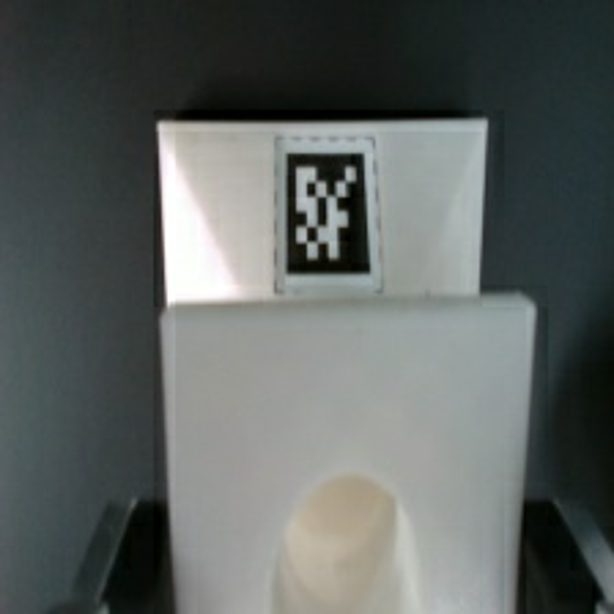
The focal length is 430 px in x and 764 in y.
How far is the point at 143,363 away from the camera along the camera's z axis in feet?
0.42

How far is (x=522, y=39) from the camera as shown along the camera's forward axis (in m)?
0.12

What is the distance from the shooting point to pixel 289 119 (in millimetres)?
123

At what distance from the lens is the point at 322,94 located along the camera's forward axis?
0.12 m

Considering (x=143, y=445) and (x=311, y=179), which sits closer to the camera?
(x=311, y=179)

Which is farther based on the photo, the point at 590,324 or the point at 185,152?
the point at 590,324

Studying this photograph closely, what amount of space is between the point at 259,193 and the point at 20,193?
0.227 ft

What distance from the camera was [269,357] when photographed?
7.2cm

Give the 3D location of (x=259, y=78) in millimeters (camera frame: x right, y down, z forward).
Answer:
(-15, -35, 121)

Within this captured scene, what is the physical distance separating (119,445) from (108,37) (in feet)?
0.22

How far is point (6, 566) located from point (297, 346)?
121 millimetres

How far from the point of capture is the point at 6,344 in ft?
0.42

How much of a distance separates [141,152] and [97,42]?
0.064 ft

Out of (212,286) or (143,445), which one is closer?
(212,286)

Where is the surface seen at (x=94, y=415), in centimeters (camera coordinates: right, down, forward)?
(-6.5, 1.9, 13.1)

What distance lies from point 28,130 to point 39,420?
0.157ft

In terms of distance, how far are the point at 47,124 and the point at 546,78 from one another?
0.14 m

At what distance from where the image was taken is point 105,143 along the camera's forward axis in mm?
121

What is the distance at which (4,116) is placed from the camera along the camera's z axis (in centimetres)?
11.9

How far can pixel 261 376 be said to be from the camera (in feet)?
0.24

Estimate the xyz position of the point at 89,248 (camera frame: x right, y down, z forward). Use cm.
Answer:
(-6.4, -0.9, 12.5)
